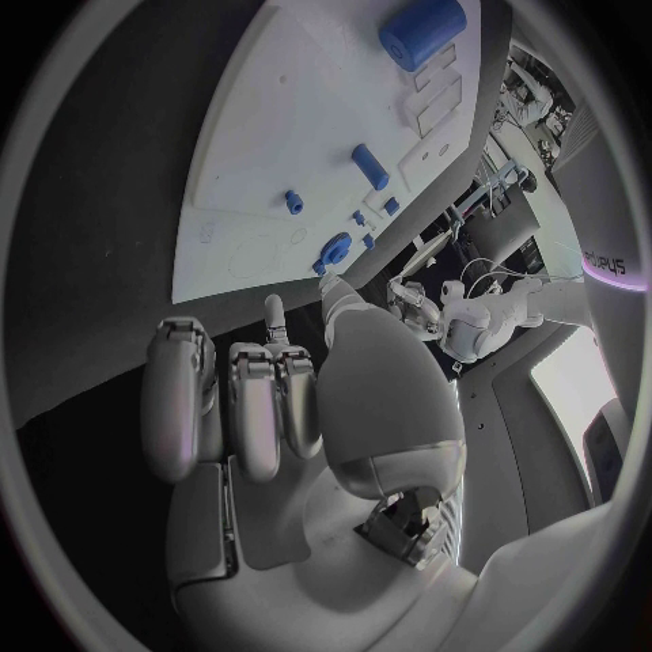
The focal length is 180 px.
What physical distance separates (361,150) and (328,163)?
33mm

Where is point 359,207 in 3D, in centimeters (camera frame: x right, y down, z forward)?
(5.7, -14.0, 24.5)

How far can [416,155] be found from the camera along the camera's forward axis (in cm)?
18.6

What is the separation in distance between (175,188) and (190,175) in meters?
0.016

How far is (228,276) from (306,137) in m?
0.149

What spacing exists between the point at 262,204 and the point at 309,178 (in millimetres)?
43

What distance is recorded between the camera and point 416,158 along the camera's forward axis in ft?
0.629

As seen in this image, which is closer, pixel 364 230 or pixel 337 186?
pixel 337 186

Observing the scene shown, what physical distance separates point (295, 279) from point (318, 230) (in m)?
0.099

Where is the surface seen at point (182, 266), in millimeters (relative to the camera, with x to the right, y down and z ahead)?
(-129, -44, 138)

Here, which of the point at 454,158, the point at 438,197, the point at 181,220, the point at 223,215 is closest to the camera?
the point at 181,220

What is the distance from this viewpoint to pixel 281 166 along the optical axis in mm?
112

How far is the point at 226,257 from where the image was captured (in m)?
0.169

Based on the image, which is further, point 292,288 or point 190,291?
point 292,288

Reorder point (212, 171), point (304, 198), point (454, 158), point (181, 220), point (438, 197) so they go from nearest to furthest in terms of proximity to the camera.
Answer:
point (212, 171) < point (181, 220) < point (304, 198) < point (454, 158) < point (438, 197)

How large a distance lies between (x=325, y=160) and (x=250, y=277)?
150mm

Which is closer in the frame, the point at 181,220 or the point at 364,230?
the point at 181,220

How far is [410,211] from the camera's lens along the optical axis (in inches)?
15.30

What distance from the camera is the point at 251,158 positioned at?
0.305 feet

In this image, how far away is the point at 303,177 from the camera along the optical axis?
0.132 meters

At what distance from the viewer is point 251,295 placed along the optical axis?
0.280 meters

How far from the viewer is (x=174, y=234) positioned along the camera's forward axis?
11.4 cm

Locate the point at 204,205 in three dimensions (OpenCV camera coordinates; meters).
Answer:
(-0.078, -0.064, 0.098)
